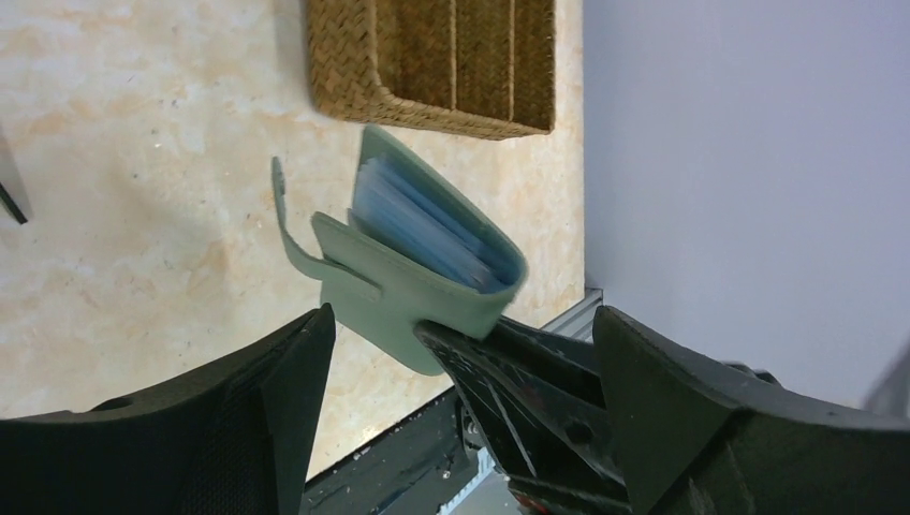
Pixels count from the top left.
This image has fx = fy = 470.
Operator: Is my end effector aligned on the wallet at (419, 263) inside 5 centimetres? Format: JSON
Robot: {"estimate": true}
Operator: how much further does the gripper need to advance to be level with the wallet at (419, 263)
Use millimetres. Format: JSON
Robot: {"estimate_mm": 30}
